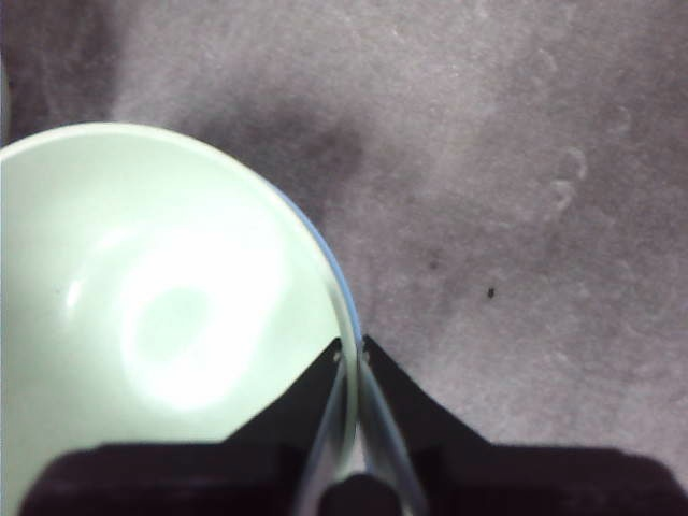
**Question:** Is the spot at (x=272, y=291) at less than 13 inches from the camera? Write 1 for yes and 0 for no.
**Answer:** 1

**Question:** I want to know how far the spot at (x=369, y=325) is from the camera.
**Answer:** Approximately 7.5 inches.

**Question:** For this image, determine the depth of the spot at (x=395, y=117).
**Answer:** That's 7.4 inches.

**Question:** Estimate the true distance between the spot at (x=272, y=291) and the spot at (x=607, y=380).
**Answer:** Close to 5.1 inches.

